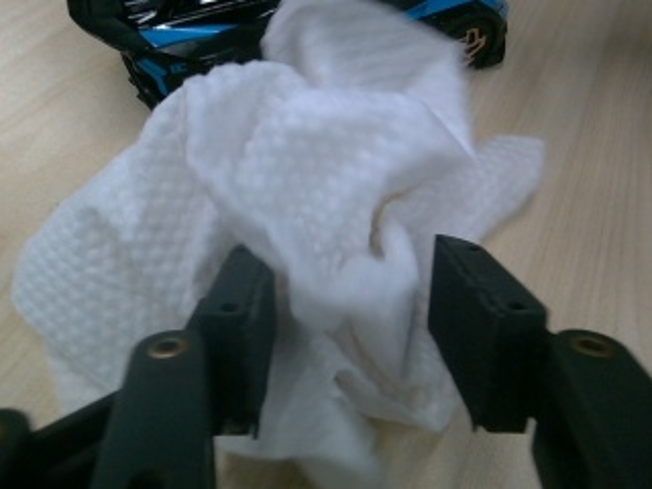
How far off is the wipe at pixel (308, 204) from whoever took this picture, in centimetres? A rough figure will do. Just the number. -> 8
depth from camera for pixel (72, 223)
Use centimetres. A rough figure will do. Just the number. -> 9
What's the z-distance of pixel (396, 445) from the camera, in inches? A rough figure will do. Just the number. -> 4
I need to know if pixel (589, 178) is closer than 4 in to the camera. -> No.
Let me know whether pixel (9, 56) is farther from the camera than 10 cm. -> Yes.
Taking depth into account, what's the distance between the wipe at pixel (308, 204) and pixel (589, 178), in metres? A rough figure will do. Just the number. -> 0.11
